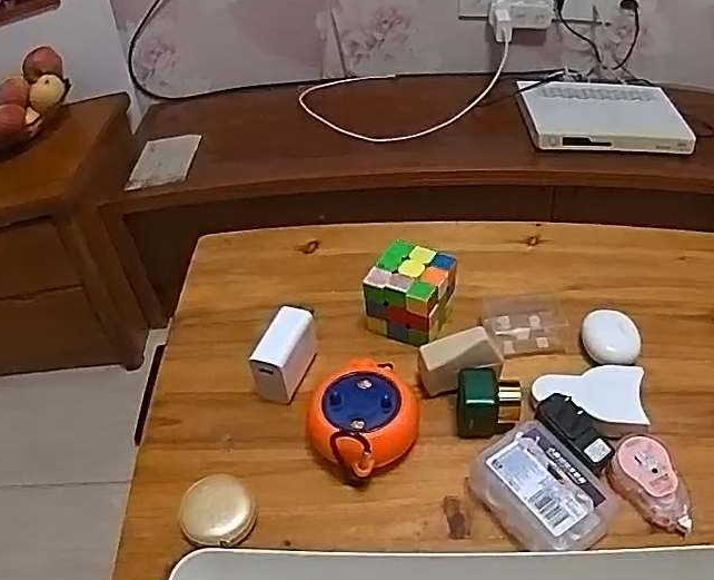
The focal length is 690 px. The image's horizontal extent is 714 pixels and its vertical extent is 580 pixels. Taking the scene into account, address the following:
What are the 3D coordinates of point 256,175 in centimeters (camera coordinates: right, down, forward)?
(-19.4, -22.6, 130.6)

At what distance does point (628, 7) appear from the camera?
1359 mm

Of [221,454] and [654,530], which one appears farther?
[221,454]

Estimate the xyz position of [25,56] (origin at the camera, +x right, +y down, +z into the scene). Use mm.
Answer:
(-743, -568, 1363)

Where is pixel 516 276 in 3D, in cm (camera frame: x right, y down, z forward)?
(14.7, -1.5, 62.6)

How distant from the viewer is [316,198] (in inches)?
52.09

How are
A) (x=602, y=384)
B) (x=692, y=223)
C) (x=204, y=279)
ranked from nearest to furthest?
(x=602, y=384), (x=204, y=279), (x=692, y=223)

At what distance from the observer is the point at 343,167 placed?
1.292 metres

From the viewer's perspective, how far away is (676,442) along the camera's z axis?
0.485m

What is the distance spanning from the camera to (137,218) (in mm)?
1368

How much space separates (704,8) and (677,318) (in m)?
1.132

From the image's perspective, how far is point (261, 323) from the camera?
61.2 centimetres

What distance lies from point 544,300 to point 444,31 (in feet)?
3.414

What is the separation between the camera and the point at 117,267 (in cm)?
135.7

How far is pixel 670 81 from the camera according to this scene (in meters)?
1.479

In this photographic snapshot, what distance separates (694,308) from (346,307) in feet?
1.055

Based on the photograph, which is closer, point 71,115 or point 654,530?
point 654,530

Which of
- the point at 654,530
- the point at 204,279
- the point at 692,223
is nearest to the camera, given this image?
the point at 654,530

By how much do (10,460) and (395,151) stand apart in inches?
40.77

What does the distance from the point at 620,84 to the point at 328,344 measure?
111.4 cm

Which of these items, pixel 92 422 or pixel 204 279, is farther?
pixel 92 422

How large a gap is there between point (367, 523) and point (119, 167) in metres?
1.115

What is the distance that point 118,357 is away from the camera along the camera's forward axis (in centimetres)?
147.6
